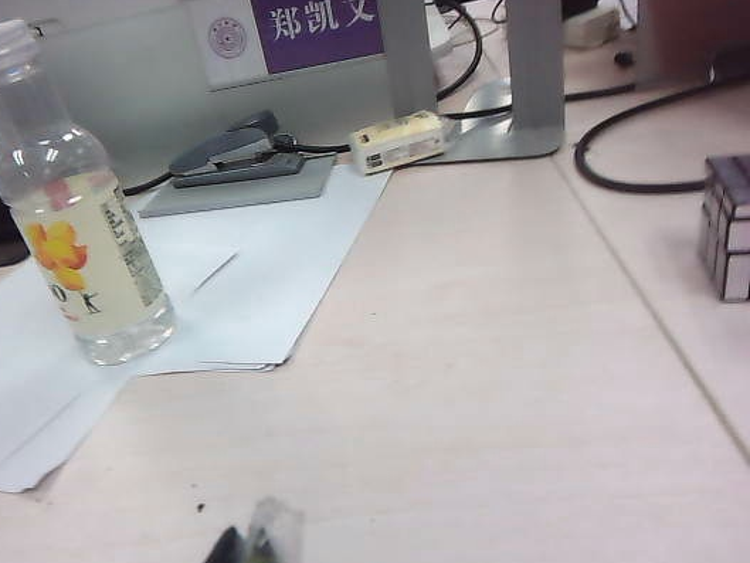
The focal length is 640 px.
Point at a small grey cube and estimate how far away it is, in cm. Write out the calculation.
Position in the image: (729, 226)
Opposite edges: (724, 155), (724, 301)
Size in pixels = 301 − 155 = 146 px
Actual size ≈ 7.7 cm
Depth = focal length × actual size / size in pixels = 640 × 7.7 / 146 = 33.8 cm
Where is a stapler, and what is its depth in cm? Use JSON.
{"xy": [241, 155], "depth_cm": 63.0}
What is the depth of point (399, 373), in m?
0.344
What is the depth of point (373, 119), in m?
0.635
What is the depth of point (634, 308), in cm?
34.6
